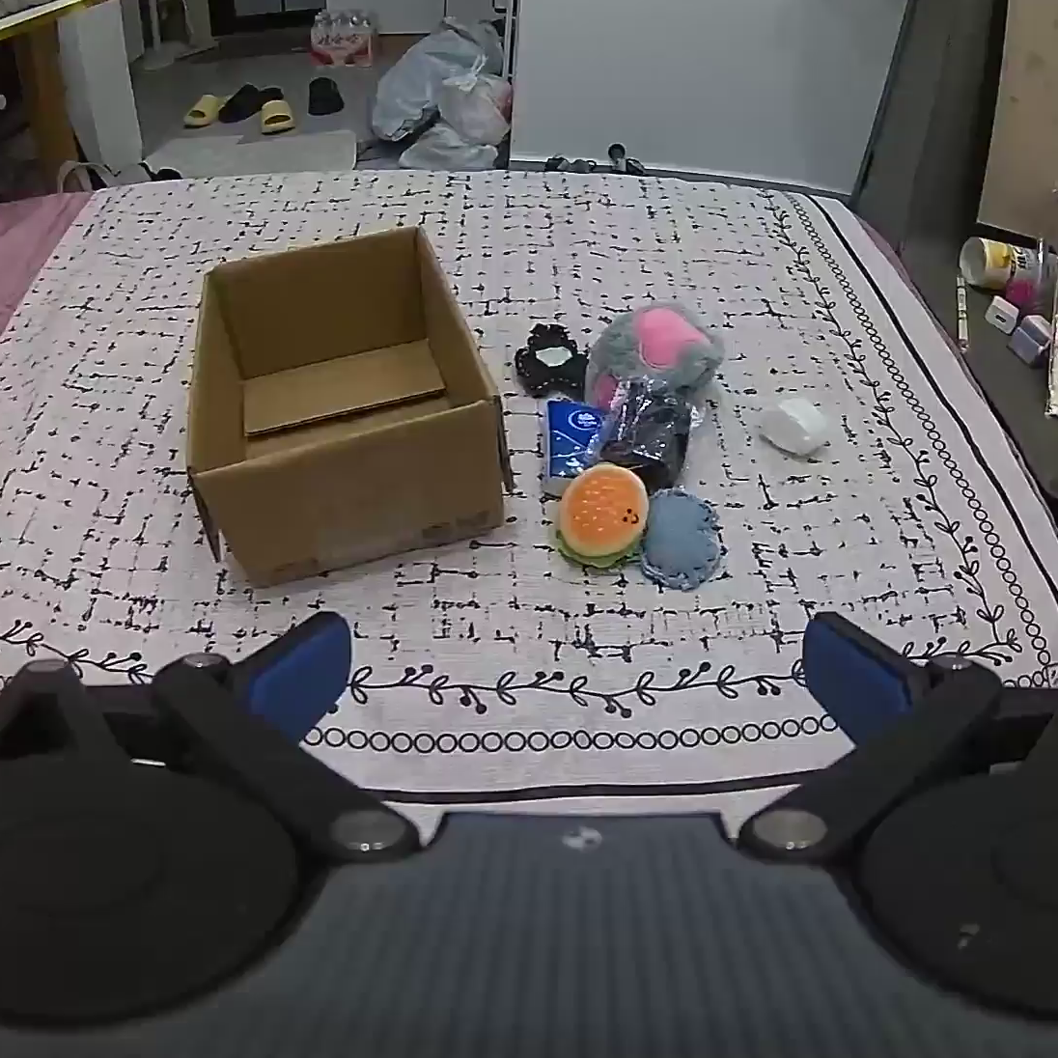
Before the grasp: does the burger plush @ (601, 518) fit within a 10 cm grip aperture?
yes
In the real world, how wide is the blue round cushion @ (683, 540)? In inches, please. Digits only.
1.8
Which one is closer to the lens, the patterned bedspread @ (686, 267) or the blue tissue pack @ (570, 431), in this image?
blue tissue pack
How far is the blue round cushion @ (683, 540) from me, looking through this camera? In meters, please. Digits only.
0.407
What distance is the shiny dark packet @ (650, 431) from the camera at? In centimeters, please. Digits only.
43.3
